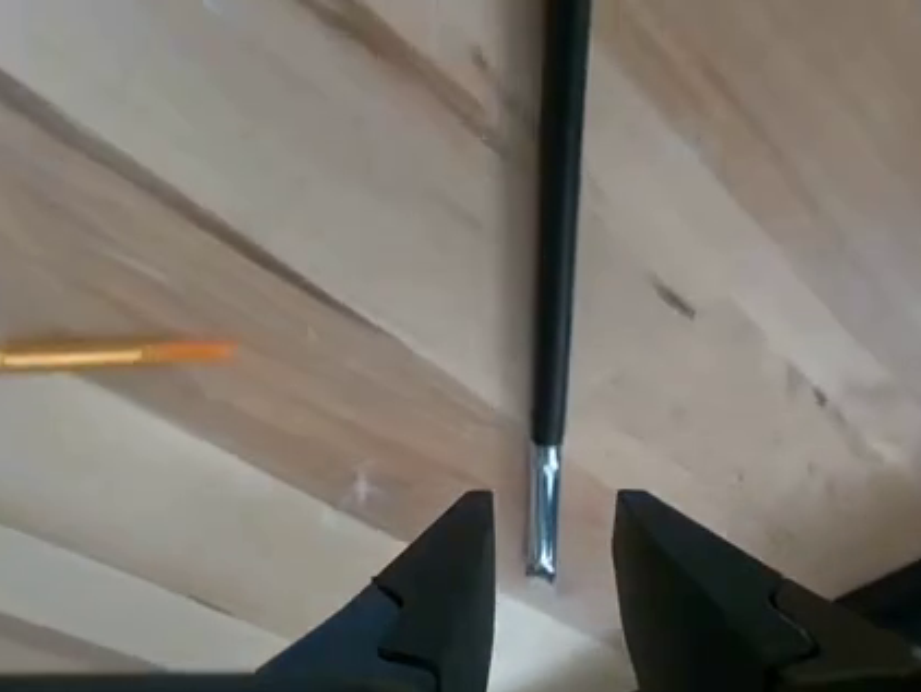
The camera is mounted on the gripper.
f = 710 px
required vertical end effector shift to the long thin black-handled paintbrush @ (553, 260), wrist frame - up 3.6 cm
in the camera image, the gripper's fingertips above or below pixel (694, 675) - above
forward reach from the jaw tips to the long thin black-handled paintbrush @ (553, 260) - 1.5 cm
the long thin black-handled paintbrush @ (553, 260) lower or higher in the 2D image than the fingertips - higher
